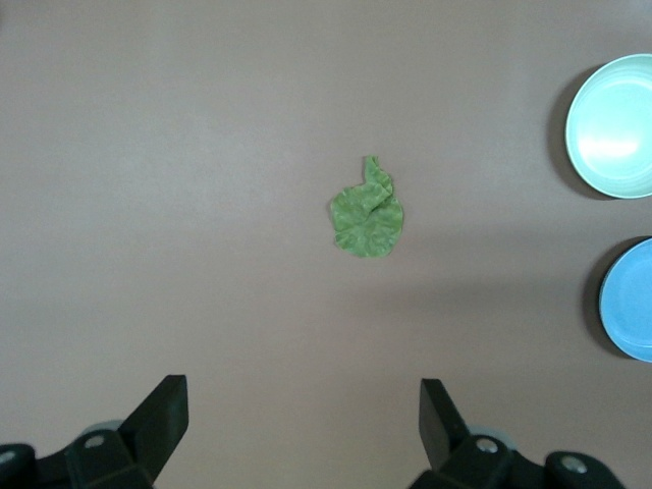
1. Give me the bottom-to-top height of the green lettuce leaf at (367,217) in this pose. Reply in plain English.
It stands 1.7 centimeters high.
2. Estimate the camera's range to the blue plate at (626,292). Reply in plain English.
Its depth is about 60.6 centimeters.
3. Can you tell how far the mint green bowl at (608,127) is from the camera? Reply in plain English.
Maybe 57.5 centimeters.
